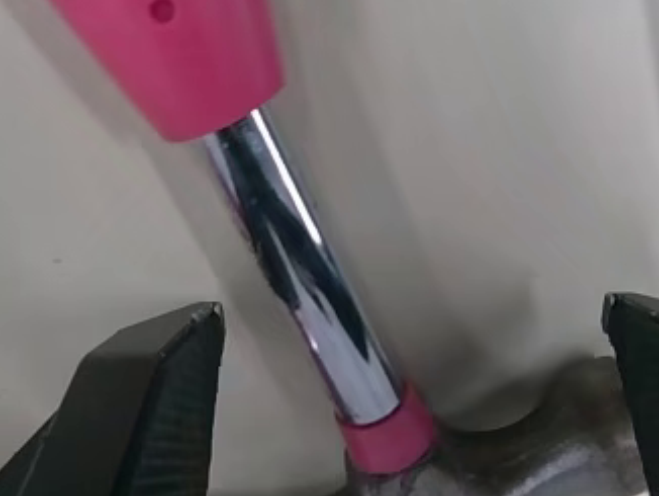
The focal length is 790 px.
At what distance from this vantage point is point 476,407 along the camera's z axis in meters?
0.110

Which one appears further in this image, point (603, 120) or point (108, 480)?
point (603, 120)

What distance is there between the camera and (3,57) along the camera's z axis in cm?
8.4

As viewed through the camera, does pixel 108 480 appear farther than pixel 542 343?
No

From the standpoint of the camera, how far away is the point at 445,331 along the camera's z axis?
0.105m

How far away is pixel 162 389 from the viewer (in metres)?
0.078

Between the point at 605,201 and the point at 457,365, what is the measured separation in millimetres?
29

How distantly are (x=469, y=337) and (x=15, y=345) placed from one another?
5.7 centimetres

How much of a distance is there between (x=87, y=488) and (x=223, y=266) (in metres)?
0.039

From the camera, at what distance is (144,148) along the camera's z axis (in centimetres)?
9.0

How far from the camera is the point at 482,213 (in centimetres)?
10.0

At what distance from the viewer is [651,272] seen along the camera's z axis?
10.8cm

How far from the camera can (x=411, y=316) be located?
0.103 metres

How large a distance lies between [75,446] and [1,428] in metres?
0.040

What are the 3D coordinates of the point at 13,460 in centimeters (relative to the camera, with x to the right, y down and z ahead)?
(-2.7, 1.8, 6.7)

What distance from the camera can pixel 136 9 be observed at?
7.5cm

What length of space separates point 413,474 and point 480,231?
0.104ft

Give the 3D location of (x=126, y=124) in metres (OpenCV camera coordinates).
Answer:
(-0.023, -0.014, 0.089)

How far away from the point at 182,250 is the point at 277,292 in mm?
13

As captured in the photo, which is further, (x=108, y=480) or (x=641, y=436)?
(x=641, y=436)

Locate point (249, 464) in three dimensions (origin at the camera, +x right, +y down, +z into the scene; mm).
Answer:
(-11, 29, 108)
